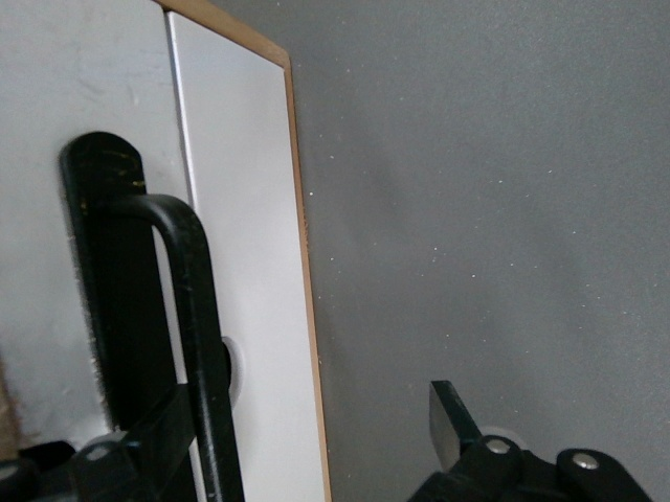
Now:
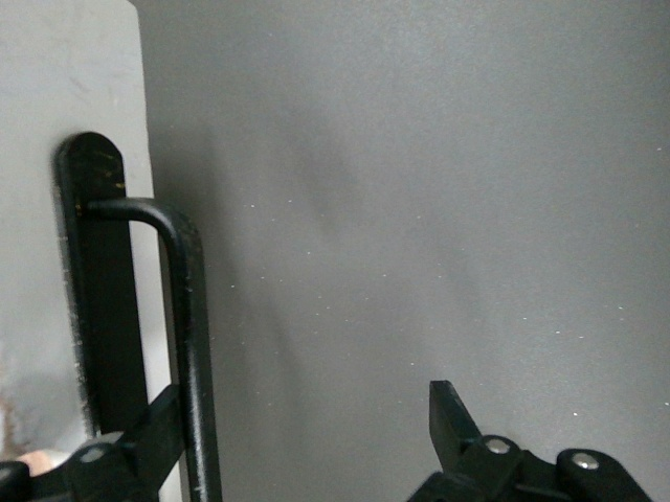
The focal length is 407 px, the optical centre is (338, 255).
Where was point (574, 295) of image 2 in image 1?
out of view
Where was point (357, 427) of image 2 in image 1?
[634, 446]
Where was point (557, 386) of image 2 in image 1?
out of view
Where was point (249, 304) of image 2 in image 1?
[492, 298]
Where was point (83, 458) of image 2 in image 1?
on the gripper
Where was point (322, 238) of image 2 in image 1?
[593, 216]
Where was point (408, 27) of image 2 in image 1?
out of view
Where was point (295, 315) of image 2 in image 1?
[552, 309]
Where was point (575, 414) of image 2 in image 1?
out of view
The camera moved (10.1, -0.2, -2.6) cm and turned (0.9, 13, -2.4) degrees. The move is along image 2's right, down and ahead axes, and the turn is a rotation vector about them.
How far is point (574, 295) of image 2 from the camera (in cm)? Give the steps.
Same point in image 1: out of view, so can't triangulate
Depth by eye ≈ 26.6 cm
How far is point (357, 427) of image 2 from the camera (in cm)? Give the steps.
Same point in image 1: (634, 446)
Lens distortion: small
With the camera's turn undone = (634, 446) rotated by (-0.9, -13, 2.4) degrees = (505, 439)
Shift in x = 505 - 357 = 148 px
Pixels from centre = 505 - 338 = 167 px
Depth = (focal length * move right - pixels from centre * move ahead) / shift = (407 * 10.1 - 167 * (-2.6)) / 148 = (4110.7 - (-434.2)) / 148 = 4544.9 / 148 = 30.7 cm
